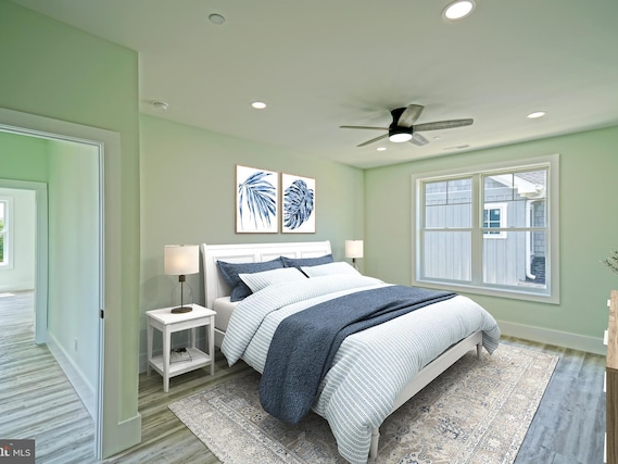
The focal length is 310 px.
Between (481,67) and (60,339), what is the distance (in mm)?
4805

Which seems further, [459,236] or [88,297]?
[459,236]

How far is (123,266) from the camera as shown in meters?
2.03

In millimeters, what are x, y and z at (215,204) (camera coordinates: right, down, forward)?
(-1167, -339, 3830)

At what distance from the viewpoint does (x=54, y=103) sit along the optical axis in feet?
5.80

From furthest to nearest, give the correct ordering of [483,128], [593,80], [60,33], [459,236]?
[459,236]
[483,128]
[593,80]
[60,33]

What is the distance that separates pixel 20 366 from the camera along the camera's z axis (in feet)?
10.4

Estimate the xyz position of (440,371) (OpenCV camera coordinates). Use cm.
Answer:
(115, 122, 270)

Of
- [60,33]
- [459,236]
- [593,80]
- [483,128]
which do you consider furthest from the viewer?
[459,236]

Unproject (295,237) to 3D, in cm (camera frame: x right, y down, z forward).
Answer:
(-20, 9, 480)

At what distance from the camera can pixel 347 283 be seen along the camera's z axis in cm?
370

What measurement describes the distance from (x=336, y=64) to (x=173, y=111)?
1827mm

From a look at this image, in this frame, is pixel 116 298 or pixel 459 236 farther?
pixel 459 236

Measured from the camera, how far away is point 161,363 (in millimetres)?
2934

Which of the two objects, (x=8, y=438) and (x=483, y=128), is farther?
(x=483, y=128)

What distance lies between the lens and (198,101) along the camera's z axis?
9.57 feet

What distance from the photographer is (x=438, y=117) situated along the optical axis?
3.31 metres

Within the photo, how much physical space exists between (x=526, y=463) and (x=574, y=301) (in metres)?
2.76

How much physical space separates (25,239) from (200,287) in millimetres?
6424

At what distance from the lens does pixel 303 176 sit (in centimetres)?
486

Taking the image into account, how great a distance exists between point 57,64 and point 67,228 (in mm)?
1865

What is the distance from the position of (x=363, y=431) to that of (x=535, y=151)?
4183 millimetres

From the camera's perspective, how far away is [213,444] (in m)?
2.07
